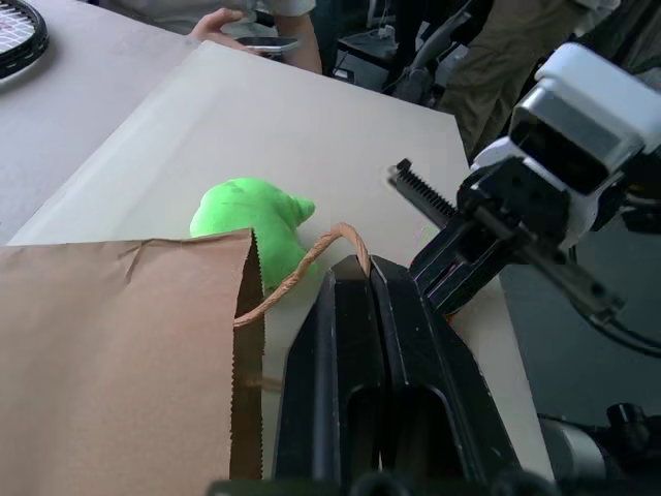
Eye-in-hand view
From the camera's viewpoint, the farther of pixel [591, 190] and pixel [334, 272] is pixel [591, 190].
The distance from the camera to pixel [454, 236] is 18.5 cm.
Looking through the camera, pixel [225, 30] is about 68.7 cm away.
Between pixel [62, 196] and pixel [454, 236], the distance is 28.8 cm.
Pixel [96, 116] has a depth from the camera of 38.2 cm.
